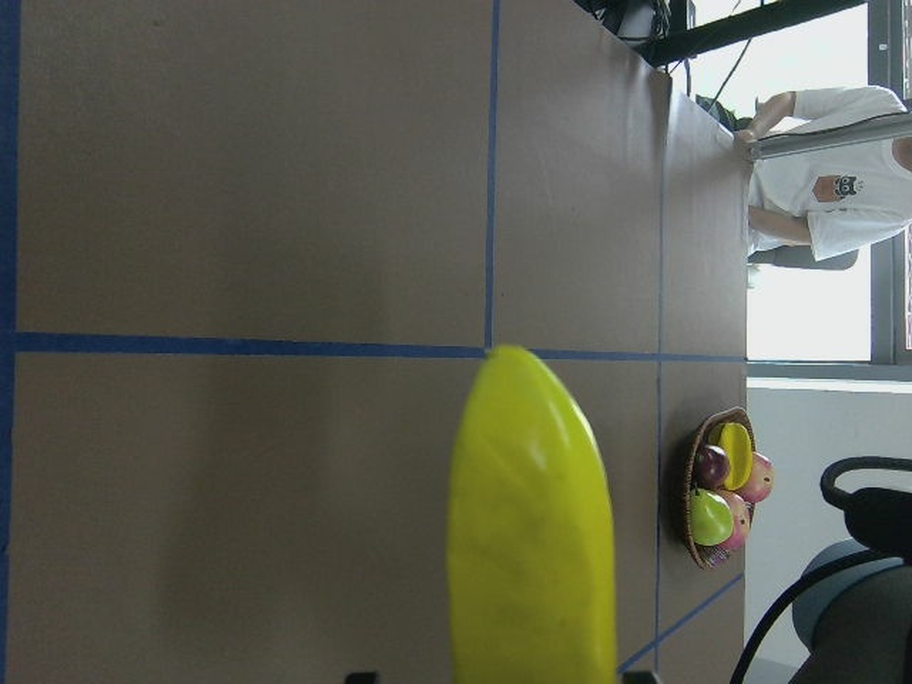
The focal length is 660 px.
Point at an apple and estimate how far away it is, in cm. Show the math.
Pixel: (710, 462)
Edges: (712, 445), (712, 488)
Size in pixels = 488 − 445 = 43 px
Actual size ≈ 6.0 cm
Depth = focal length × actual size ÷ size in pixels = 660 × 6.0 ÷ 43 = 92.1 cm
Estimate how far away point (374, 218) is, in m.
0.51
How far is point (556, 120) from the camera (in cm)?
71.6
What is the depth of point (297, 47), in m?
0.46
